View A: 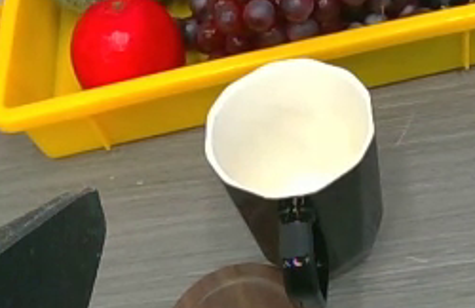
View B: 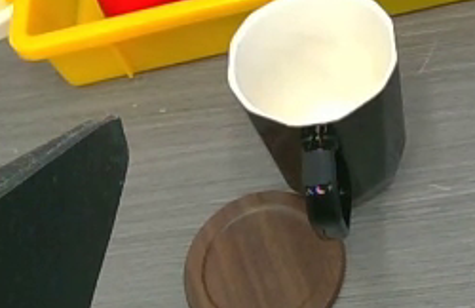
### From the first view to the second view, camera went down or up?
Down.

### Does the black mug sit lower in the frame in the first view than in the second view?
Yes.

